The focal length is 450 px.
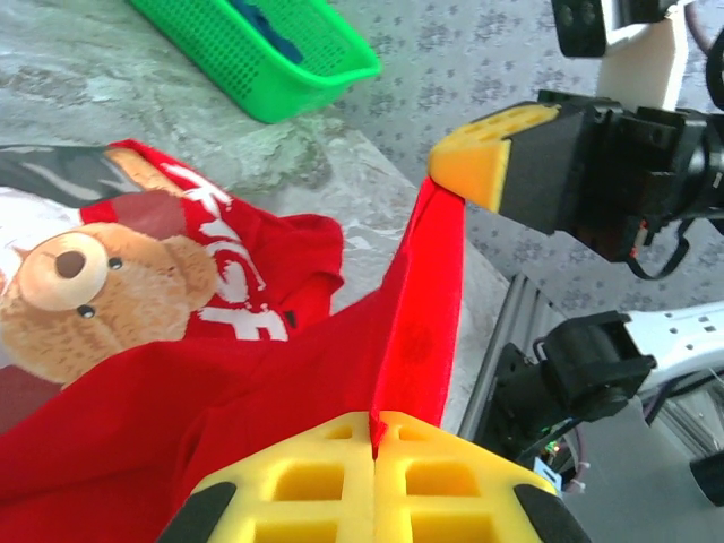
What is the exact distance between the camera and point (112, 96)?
414 mm

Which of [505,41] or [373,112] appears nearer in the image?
[505,41]

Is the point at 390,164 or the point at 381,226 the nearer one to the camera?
the point at 381,226

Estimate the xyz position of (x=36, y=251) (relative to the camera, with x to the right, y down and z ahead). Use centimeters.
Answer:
(-19.1, -1.2, 25.4)

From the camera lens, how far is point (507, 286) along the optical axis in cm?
68.4

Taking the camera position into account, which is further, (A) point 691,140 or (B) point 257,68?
(B) point 257,68

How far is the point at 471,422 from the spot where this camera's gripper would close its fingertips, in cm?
38.4

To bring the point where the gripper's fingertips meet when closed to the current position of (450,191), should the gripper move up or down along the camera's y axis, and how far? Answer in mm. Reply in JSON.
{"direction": "up", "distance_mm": 75}

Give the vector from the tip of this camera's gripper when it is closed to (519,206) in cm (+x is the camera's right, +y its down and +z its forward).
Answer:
(7.1, -6.6, 11.9)

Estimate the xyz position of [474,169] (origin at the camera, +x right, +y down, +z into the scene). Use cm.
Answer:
(5.0, -4.8, 20.7)

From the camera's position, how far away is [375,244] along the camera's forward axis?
53.3 centimetres

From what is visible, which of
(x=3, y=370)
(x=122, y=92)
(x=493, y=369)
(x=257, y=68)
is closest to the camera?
(x=3, y=370)

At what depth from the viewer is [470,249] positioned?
2.255ft

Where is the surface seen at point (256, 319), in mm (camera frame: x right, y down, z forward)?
(-79, 34, 317)

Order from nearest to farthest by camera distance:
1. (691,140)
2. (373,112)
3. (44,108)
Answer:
(691,140)
(44,108)
(373,112)

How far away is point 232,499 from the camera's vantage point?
60 millimetres

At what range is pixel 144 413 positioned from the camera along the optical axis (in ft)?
0.715

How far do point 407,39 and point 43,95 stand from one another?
0.508 metres

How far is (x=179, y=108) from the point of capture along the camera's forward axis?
0.464 meters

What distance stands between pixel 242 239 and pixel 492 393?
0.313 meters

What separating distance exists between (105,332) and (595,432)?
0.583m

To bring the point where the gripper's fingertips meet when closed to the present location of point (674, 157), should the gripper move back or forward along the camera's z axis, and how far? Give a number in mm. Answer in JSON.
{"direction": "forward", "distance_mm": 91}

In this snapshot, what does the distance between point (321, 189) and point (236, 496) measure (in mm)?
494

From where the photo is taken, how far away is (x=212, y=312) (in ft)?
0.997

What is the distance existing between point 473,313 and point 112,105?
45.9 centimetres

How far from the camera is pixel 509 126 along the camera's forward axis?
0.211 m

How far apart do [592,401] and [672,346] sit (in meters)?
0.085
